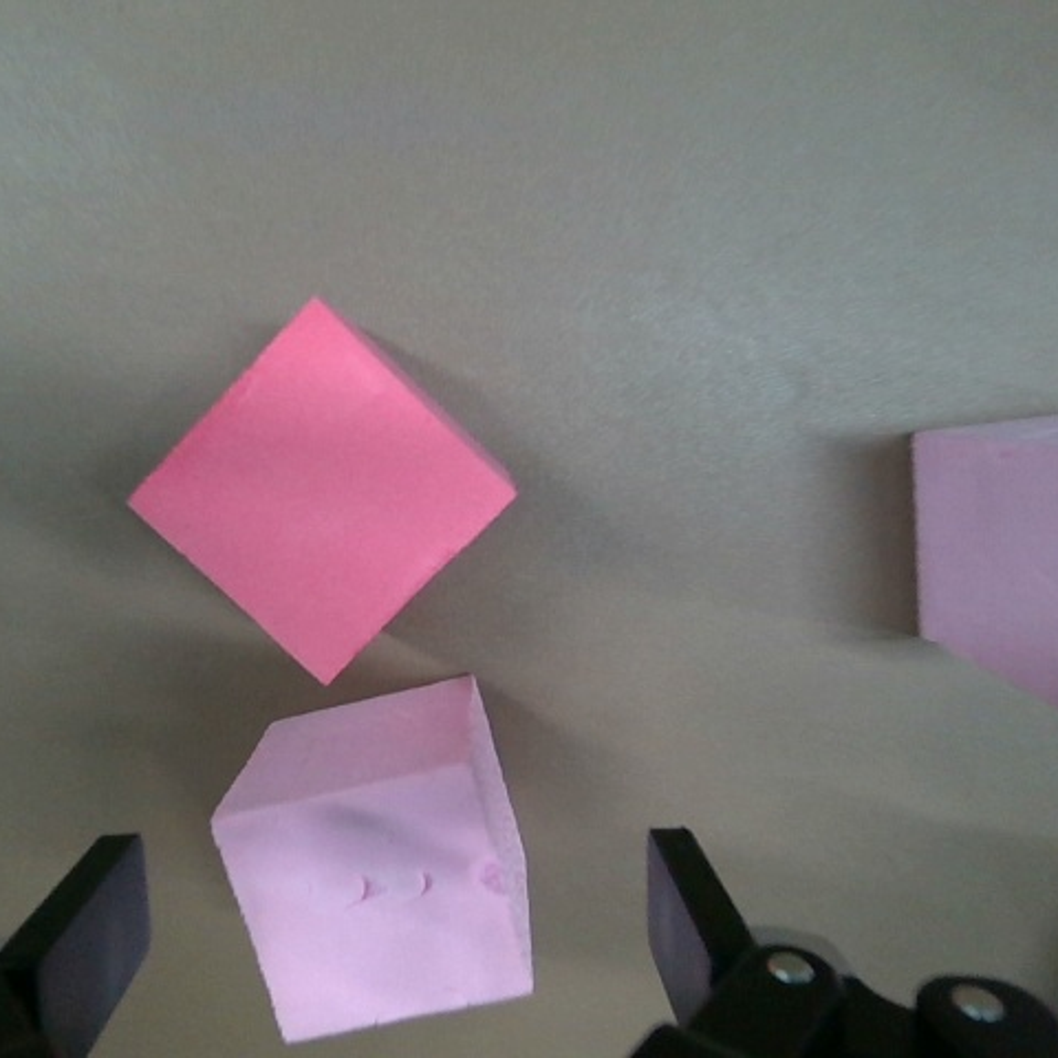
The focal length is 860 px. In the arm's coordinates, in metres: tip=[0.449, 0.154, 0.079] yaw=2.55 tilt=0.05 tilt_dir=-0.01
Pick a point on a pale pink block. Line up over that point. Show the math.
Pale pink block: at (1034, 508)
Where the gripper would land: (407, 800)
Error right in the picture ≈ 0.137 m
Error up in the picture ≈ 0.060 m
Picture right, in the arm's axes = (cos(yaw), sin(yaw)) = (cos(2.55), sin(2.55)) = (-0.830, 0.558)
Picture up, in the arm's axes = (-sin(yaw), cos(yaw)) = (-0.558, -0.830)
Move = error right · picture right + error up · picture up = 0.137 · (-0.830, 0.558) + 0.060 · (-0.558, -0.830) = (-0.147, 0.027) m
Goal = tip + move = (0.449, 0.154) + (-0.147, 0.027) = (0.302, 0.181) m
Length of the move = √((-0.147)² + 0.027²) = 0.149 m
Lined up already (within 0.02 m)? 0.149 ≥ 0.02, so no
